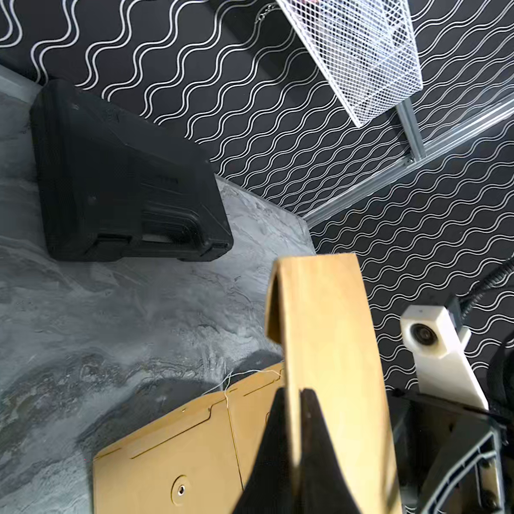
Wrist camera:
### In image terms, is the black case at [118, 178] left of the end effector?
yes

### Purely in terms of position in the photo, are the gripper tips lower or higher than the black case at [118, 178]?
lower

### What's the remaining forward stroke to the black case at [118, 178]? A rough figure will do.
26cm

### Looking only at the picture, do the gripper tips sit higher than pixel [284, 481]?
yes

